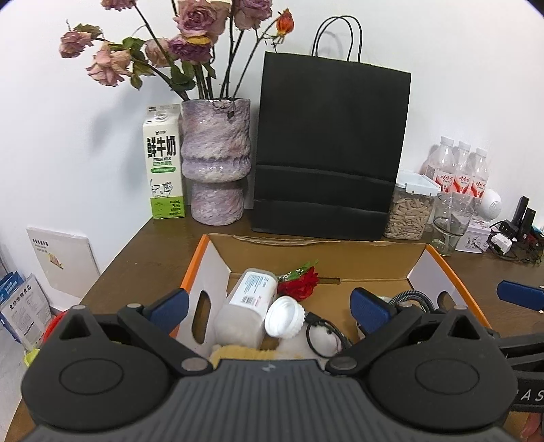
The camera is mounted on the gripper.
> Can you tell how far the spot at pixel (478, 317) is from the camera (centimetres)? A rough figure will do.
About 20 centimetres.
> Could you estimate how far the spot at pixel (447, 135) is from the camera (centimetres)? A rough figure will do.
It's 47 centimetres away.
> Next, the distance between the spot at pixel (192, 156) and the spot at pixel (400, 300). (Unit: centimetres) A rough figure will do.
I'd say 38 centimetres.
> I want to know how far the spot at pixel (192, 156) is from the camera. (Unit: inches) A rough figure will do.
That's 16 inches.
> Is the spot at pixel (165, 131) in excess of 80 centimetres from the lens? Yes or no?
no
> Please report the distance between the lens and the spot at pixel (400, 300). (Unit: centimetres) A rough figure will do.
Maybe 24 centimetres.
